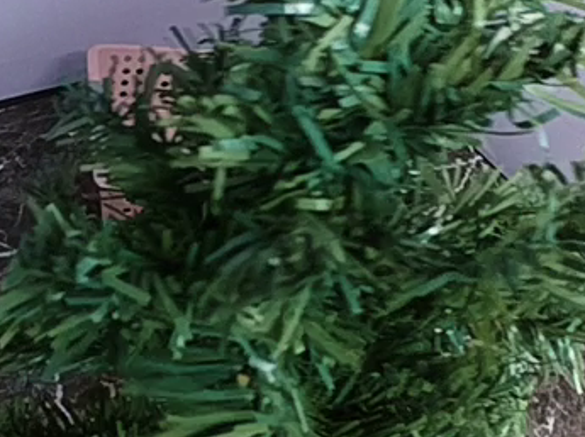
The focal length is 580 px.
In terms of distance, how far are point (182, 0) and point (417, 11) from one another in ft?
2.07

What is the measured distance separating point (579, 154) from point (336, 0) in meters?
0.76

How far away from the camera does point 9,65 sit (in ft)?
1.89

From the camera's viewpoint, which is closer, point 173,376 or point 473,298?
point 173,376

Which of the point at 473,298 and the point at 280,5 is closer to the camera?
the point at 280,5

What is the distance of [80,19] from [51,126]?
0.13 meters

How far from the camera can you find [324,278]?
0.12m

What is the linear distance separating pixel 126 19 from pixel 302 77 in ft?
1.98

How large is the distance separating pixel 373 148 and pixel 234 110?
30 mm

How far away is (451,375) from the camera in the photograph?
16.8 centimetres

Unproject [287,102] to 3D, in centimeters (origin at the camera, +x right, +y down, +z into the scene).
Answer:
(-0.1, -2.3, 11.5)

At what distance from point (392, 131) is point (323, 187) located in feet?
0.06

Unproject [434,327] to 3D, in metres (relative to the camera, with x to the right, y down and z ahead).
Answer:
(0.041, 0.031, 0.160)

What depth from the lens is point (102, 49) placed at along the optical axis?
556 mm

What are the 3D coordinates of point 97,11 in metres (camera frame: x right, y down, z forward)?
(-0.217, -0.236, 0.604)

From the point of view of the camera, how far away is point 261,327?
4.60 inches

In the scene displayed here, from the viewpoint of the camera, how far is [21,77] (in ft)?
1.96

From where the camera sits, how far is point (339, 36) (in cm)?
10.7

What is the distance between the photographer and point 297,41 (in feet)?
0.36

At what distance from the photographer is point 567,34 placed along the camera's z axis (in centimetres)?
11.1
